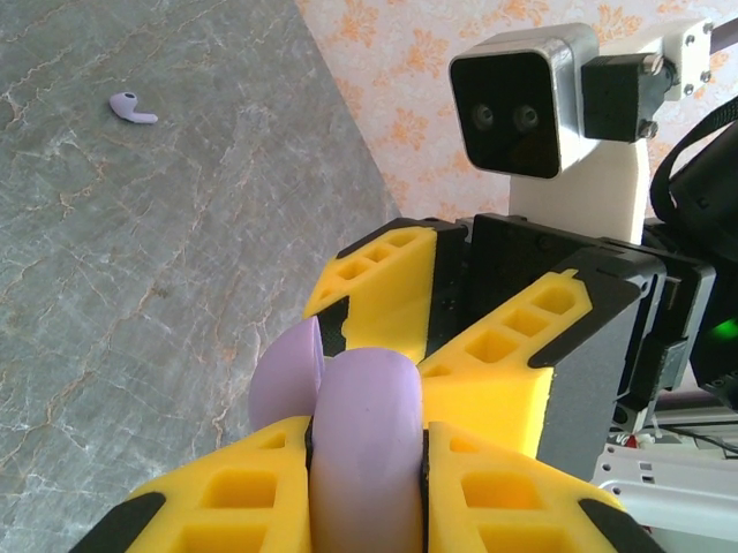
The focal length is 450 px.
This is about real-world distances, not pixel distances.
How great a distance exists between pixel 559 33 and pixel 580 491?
0.411 feet

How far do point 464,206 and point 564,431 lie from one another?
21.52 inches

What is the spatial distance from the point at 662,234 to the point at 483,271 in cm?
8.3

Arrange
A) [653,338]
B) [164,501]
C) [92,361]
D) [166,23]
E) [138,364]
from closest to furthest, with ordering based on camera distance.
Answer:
[164,501] → [653,338] → [92,361] → [138,364] → [166,23]

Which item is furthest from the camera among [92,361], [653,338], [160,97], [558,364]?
[160,97]

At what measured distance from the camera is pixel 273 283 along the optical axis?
1.225ft

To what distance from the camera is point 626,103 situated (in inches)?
5.02

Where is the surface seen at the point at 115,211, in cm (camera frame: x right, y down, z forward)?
(-15.1, -4.0, 27.5)

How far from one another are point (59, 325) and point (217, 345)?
10.0cm

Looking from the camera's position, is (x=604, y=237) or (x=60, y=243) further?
(x=60, y=243)

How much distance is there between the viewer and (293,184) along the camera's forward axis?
16.82 inches

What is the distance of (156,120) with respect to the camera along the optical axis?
1.017 ft

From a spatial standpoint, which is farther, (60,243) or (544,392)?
(60,243)

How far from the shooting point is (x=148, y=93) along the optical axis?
315 mm

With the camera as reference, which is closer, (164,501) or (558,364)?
(164,501)

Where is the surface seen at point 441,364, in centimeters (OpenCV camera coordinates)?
(1.9, 2.1, 11.0)

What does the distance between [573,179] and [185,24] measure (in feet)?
1.117

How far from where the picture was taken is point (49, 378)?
0.225 meters

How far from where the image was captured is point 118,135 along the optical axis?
0.944 feet

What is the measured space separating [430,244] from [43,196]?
214 mm

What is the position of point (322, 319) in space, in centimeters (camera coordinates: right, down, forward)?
(-1.3, 1.3, 14.5)

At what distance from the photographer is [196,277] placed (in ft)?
1.026

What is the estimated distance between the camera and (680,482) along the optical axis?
20.78 inches
